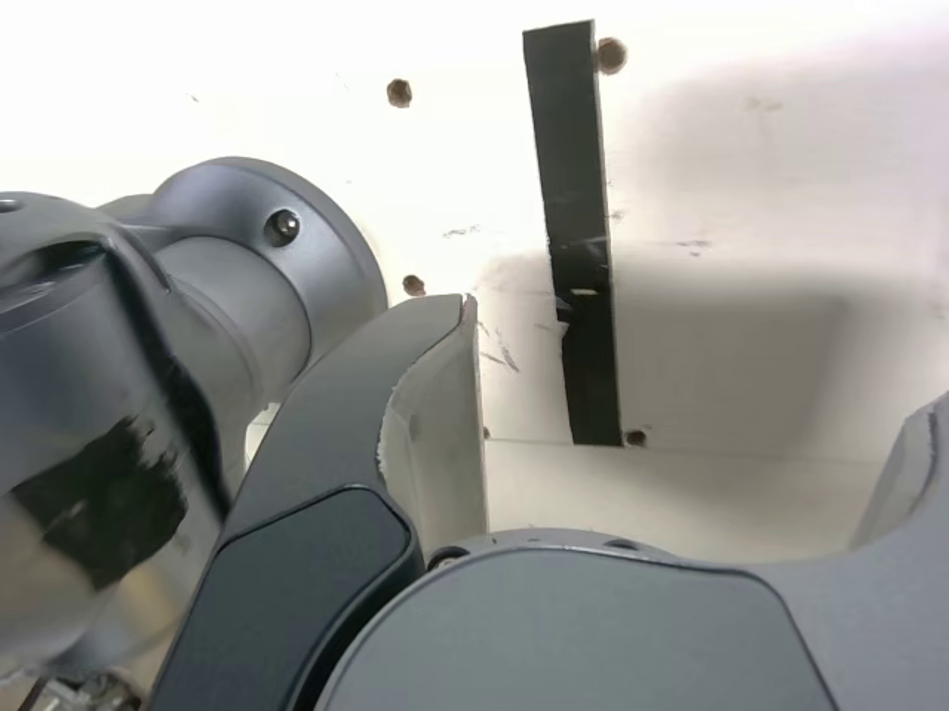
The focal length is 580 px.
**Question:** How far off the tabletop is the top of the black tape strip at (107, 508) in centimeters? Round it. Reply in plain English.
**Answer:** It reaches 13cm.

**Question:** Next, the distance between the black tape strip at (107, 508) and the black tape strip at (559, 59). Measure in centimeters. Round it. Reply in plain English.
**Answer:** Straight line: 17cm.

